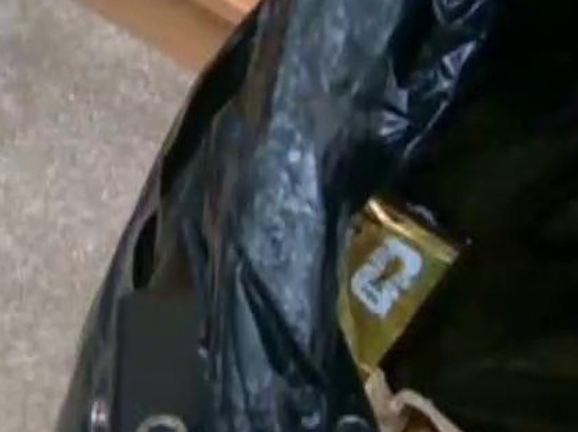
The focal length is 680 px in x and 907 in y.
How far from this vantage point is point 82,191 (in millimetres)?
475

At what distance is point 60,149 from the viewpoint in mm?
487

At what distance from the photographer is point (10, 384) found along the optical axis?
0.379m

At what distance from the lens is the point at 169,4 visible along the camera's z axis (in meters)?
0.559

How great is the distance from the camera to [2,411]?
0.369 m

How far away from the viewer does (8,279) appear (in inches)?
16.32

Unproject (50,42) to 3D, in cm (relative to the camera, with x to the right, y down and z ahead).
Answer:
(-19.5, -10.8, 53.9)

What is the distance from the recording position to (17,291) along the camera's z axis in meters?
0.412

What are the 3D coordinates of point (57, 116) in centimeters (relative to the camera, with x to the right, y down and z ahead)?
(-17.7, -5.8, 50.2)

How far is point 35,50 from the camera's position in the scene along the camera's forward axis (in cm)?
52.9
